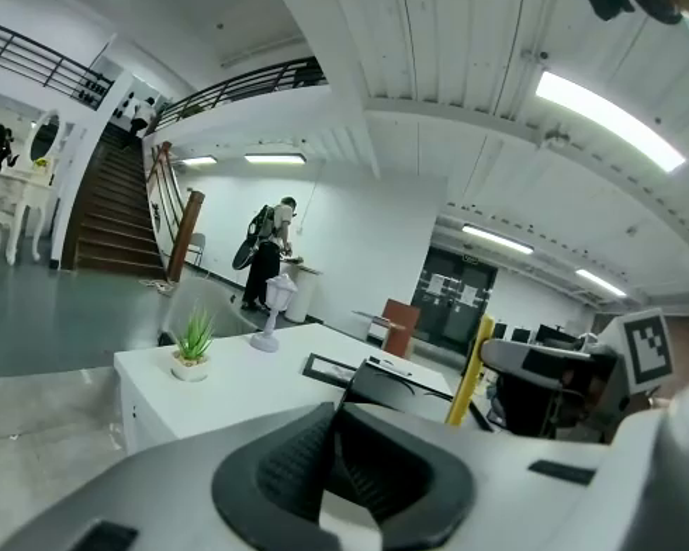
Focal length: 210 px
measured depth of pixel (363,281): 305 centimetres
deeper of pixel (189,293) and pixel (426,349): pixel (426,349)
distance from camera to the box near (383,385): 33 centimetres
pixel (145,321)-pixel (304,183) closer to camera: pixel (145,321)
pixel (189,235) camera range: 256 centimetres
